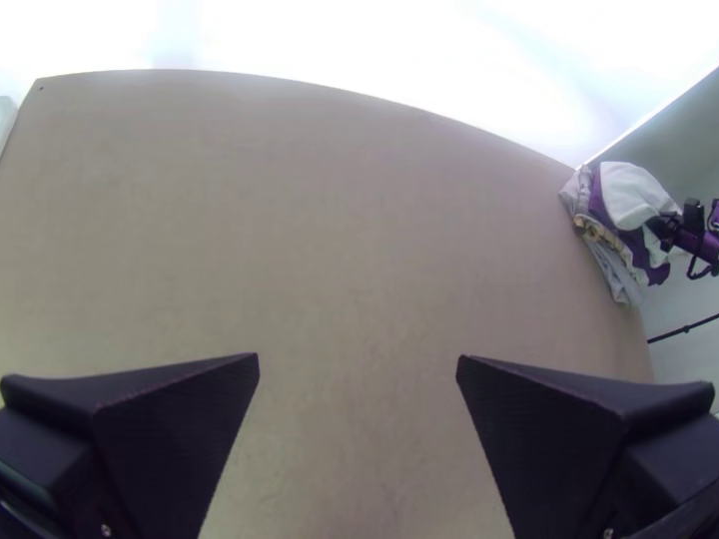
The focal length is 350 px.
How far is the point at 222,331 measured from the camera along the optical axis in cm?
27.0

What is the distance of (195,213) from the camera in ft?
0.977

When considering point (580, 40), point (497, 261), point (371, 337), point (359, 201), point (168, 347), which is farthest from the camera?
point (580, 40)

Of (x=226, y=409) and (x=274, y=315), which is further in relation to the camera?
(x=274, y=315)

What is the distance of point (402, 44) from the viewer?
593 millimetres

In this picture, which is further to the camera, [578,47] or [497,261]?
[578,47]

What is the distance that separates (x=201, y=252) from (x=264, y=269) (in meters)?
0.061

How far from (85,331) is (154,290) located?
7.4 centimetres

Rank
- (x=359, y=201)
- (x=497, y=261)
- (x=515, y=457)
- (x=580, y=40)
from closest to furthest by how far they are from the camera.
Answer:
(x=515, y=457) → (x=359, y=201) → (x=497, y=261) → (x=580, y=40)

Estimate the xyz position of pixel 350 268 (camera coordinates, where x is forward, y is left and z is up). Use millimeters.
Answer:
(345, 9, 2)

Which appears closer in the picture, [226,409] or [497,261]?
[226,409]

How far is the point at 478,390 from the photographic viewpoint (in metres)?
0.095

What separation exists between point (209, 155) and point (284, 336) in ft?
0.676

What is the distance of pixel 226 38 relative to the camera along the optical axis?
1.653 ft

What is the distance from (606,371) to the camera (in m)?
0.491

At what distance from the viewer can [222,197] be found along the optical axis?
0.316 m

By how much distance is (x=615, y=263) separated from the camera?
574mm

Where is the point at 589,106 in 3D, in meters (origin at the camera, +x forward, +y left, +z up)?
(0.767, -0.681, 0.487)

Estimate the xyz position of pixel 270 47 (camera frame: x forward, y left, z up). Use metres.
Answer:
(0.550, 0.171, 0.431)

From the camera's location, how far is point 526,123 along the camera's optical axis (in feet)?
2.777

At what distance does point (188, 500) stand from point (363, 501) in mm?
256

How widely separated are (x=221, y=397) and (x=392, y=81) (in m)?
0.766

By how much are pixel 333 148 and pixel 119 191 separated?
0.820 feet
